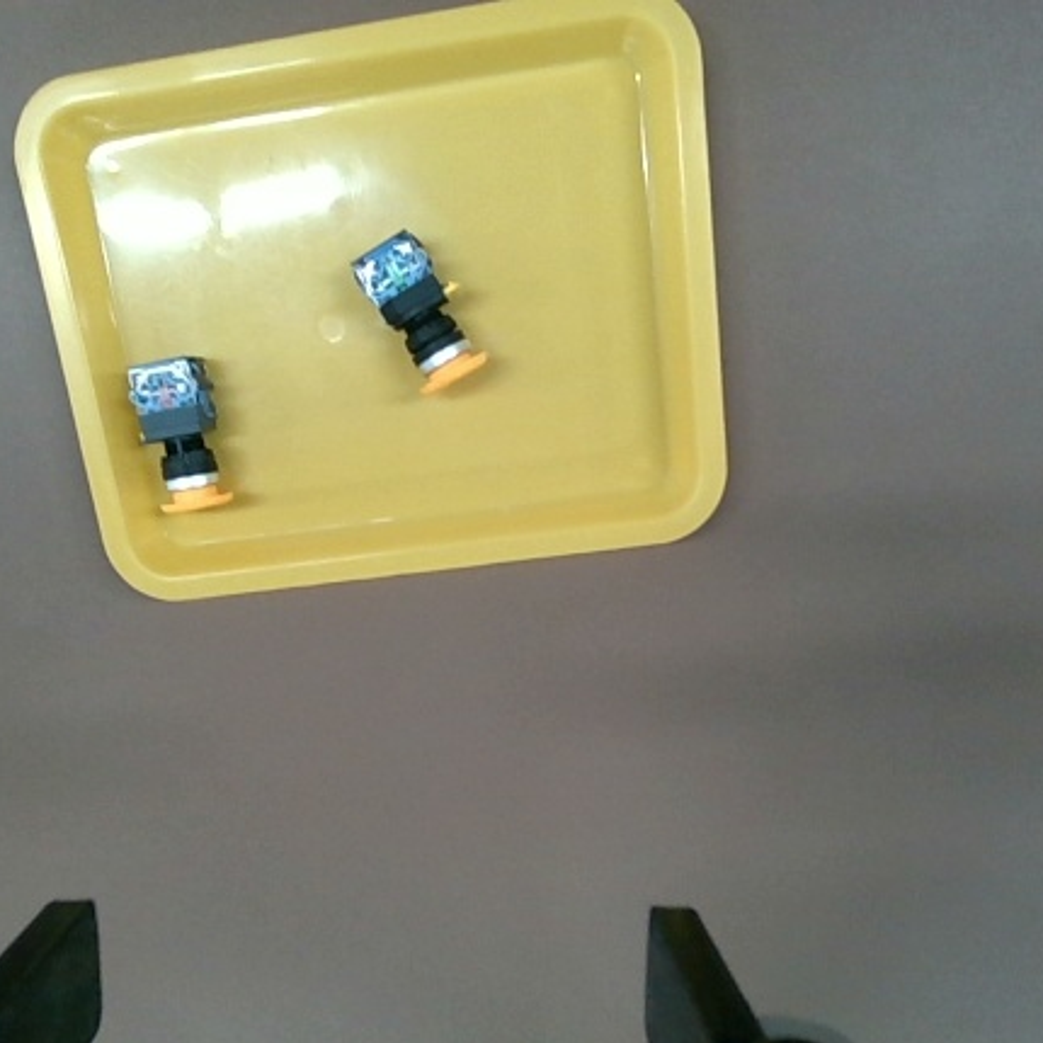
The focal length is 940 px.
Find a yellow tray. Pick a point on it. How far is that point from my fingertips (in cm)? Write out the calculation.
Where the fingertips would meet: at (383, 927), depth ~ 16.4 cm
Yellow tray: at (52, 146), depth ~ 46.2 cm
Ahead = object depth - fingertip depth = 46.2 - 16.4 = 29.8 cm
Right of the fingertips ~ -18.4 cm
Down from the fingertips ~ -27.8 cm
Total distance = sqrt(ahead**2 + right**2 + down**2) = sqrt(29.8**2 + (-18.4)**2 + (-27.8)**2) = 44.7 cm
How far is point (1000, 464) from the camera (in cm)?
49.2
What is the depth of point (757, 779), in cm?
54.7
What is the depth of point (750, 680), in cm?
53.2
